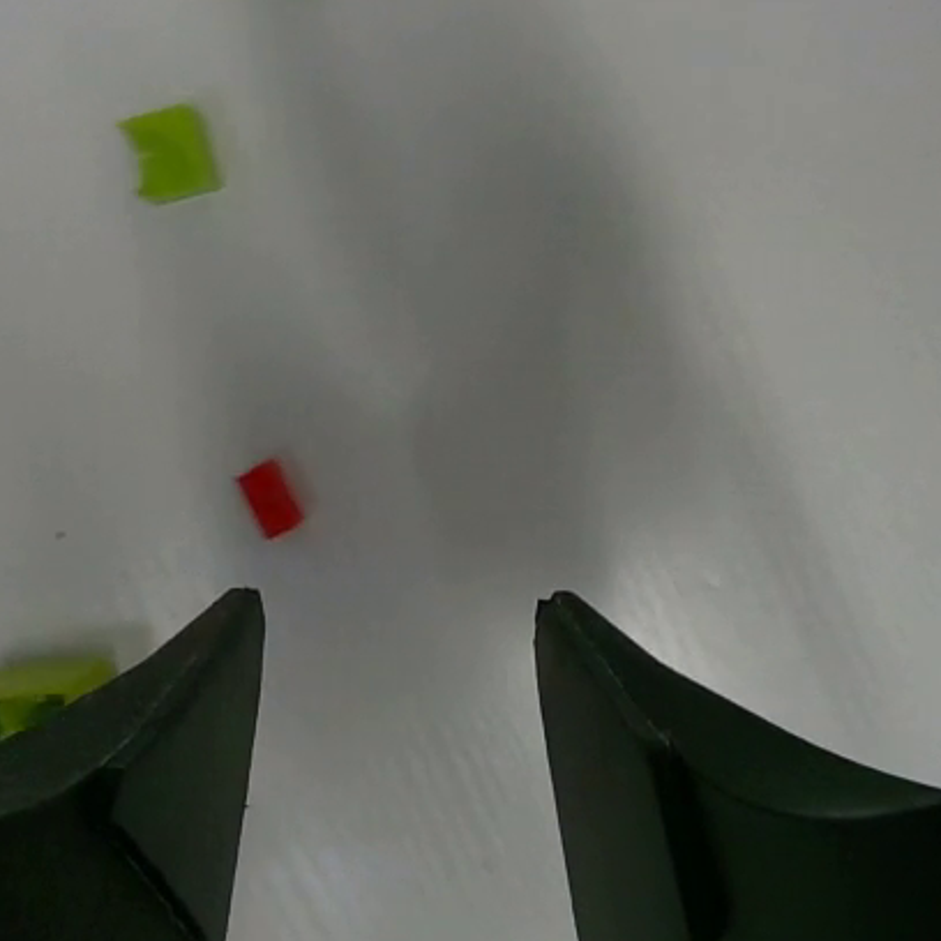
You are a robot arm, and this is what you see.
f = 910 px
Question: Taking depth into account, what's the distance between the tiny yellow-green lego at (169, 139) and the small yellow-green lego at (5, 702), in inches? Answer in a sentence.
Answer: Taking depth into account, the tiny yellow-green lego at (169, 139) and the small yellow-green lego at (5, 702) are 5.1 inches apart.

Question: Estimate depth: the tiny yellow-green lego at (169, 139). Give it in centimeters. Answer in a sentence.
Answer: The range from the camera to the tiny yellow-green lego at (169, 139) is 19.1 centimeters.

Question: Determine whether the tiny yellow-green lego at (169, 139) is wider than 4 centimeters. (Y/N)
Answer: N

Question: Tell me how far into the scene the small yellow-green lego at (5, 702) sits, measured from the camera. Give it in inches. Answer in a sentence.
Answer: The range from the camera to the small yellow-green lego at (5, 702) is 7.9 inches.

